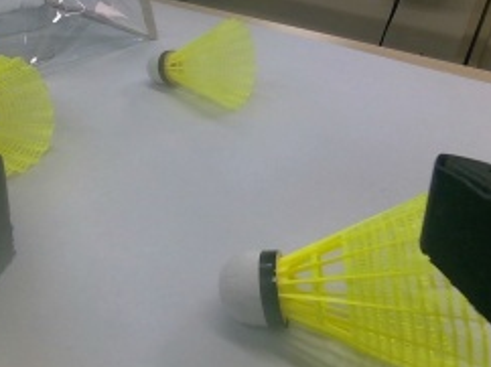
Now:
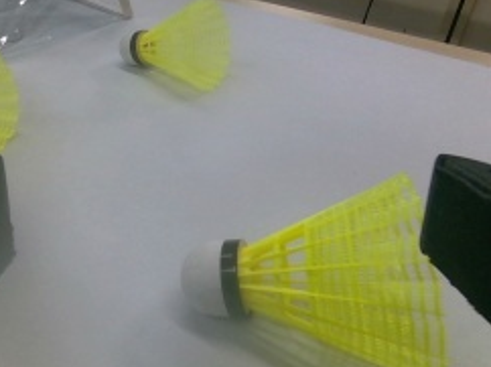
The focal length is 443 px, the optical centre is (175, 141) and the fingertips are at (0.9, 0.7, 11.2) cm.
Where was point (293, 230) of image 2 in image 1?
[329, 241]
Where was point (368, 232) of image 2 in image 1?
[407, 241]
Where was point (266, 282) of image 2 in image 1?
[303, 291]
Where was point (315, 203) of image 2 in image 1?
[347, 218]
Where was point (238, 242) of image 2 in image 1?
[275, 252]
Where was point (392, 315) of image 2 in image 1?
[434, 323]
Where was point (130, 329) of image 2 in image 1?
[169, 336]
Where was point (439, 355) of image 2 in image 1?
[482, 364]
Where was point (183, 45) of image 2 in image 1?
[209, 65]
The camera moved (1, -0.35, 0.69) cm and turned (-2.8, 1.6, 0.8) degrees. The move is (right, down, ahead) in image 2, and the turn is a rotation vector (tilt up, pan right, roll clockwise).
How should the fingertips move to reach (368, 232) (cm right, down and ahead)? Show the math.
In image 1: (407, 241)
Lens distortion: small
Corrected for the turn = (407, 241) rotated by (2.8, -1.6, -0.8) degrees = (391, 214)
Parallax in x = 391 - 368 = 23 px
Pixels from centre = 391 - 175 = 216 px
Depth = (focal length * move right - pixels from centre * move ahead) / parallax = (443 * 1 - 216 * 0.69) / 23 = (443 - 149.04) / 23 = 293.96 / 23 = 12.8 cm
Right of the camera = (x - centre x) * depth / focal length = (368 - 175) * 12.8 / 443 = 5.6 cm
Down from the camera = (y - centre y) * depth / focal length = (232 - 141) * 12.8 / 443 = 2.6 cm
Offset = (right, down, depth) - fingertips = (5.6, 2.6, 12.8) - (0.9, 0.7, 11.2) = (4.7, 1.9, 1.6) cm
Between the fingers? no
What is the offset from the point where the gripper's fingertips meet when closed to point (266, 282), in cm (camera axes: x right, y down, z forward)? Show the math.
In image 1: (303, 291)
Lens distortion: small
Corrected for the turn = (303, 291) rotated by (2.8, -1.6, -0.8) degrees = (290, 265)
Parallax in x = 290 - 266 = 24 px
Pixels from centre = 290 - 175 = 115 px
Depth = (focal length * move right - pixels from centre * move ahead) / parallax = (443 * 1 - 115 * 0.69) / 24 = (443 - 79.35) / 24 = 363.65 / 24 = 15.2 cm
Right of the camera = (x - centre x) * depth / focal length = (266 - 175) * 15.2 / 443 = 3.1 cm
Down from the camera = (y - centre y) * depth / focal length = (282 - 141) * 15.2 / 443 = 4.8 cm
Offset = (right, down, depth) - fingertips = (3.1, 4.8, 15.2) - (0.9, 0.7, 11.2) = (2.2, 4.1, 4.0) cm
Between the fingers? no
